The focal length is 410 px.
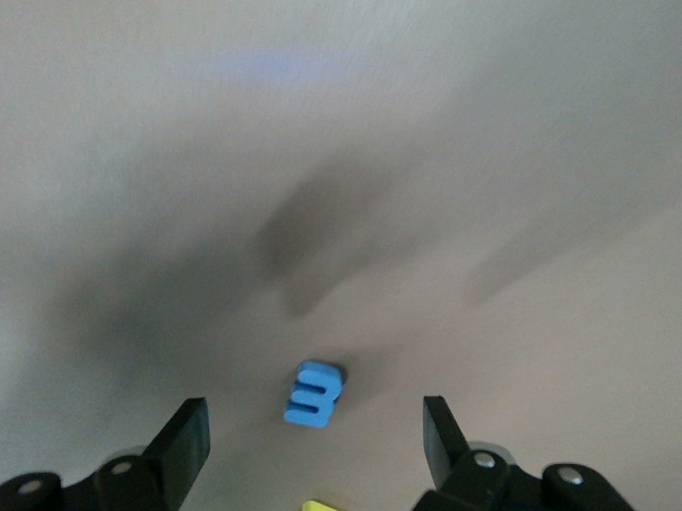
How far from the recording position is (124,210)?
0.176m

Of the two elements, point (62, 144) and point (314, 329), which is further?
point (314, 329)

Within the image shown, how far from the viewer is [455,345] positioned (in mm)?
216

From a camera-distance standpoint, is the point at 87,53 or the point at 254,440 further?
the point at 254,440

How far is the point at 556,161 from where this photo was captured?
17.8cm

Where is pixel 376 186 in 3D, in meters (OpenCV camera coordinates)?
(0.014, -0.031, 0.179)

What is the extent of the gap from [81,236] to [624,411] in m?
0.307

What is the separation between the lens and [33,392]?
0.699 feet

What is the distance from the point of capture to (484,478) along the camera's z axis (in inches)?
3.92

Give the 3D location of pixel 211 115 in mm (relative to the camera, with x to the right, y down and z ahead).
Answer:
(-52, -56, 163)

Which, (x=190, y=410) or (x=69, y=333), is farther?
(x=69, y=333)

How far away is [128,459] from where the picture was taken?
0.109 meters

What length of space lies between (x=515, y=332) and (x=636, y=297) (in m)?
0.064

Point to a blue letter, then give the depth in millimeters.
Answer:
(313, 394), 214 millimeters

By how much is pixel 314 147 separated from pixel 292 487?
20.6cm

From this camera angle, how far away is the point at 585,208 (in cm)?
18.8

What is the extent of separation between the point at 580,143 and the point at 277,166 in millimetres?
130

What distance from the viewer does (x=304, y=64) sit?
15.7 centimetres
